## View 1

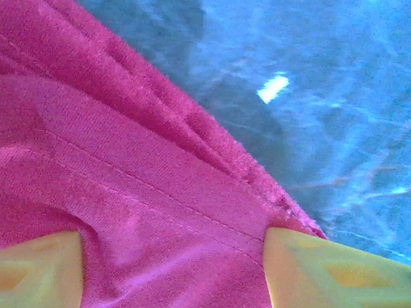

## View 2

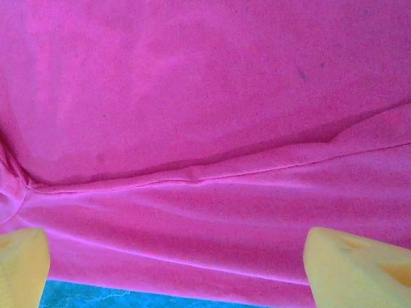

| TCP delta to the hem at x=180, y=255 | 0 inches to the right, then 5 inches down, then 4 inches forward. |
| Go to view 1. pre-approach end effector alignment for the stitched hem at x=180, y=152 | 0 inches to the right, then 1 inch up. |
